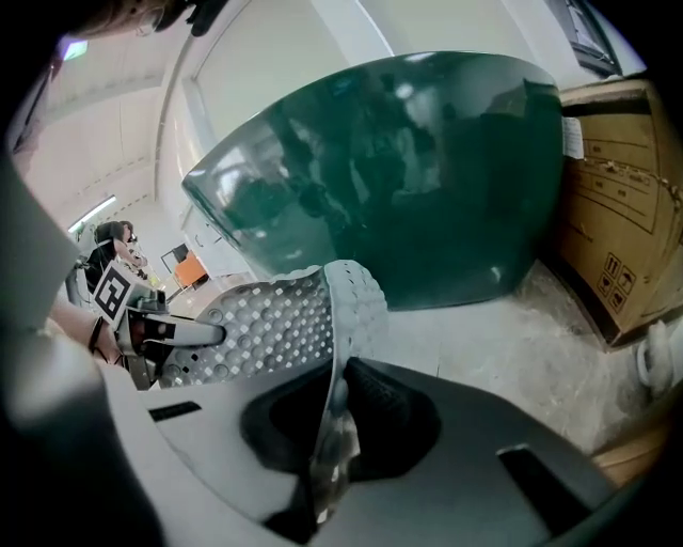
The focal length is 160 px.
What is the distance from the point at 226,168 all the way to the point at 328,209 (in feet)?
0.789

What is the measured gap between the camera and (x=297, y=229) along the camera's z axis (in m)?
0.330

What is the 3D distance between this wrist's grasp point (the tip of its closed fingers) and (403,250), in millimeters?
259

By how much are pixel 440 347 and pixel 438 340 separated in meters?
0.022

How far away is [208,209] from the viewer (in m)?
0.343

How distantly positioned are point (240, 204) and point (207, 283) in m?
2.759

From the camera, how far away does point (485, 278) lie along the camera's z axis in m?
0.306

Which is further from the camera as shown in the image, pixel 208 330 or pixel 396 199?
pixel 396 199

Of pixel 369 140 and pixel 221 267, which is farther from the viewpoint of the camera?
pixel 221 267

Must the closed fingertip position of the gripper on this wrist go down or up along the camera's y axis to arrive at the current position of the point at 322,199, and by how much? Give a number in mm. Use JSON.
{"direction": "up", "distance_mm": 194}

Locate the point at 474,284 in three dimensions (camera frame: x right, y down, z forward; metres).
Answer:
(0.309, 0.016, 0.325)

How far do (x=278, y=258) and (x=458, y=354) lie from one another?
19.57 inches

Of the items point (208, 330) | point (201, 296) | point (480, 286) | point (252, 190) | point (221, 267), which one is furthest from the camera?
point (201, 296)

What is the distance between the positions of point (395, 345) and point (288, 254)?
0.352 m

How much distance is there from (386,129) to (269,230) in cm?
30.7

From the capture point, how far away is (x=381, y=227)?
0.284 meters

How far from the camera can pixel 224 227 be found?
37.5cm

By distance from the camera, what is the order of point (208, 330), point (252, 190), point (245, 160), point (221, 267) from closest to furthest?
point (208, 330) < point (245, 160) < point (252, 190) < point (221, 267)

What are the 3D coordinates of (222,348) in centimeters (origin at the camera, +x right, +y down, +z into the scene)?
(-15.3, 8.9, 16.5)

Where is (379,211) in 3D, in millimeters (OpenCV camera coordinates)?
(60, -115, 263)

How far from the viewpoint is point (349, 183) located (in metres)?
0.241

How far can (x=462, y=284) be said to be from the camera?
1.094ft

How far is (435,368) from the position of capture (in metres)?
0.293

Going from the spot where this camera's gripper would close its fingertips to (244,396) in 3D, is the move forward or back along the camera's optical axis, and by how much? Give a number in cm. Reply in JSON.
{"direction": "back", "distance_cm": 5.2}

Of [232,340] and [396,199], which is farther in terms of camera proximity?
[396,199]

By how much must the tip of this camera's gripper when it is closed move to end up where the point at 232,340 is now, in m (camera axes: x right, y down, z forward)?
(-0.131, 0.023, 0.061)

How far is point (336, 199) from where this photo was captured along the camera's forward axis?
10.46 inches
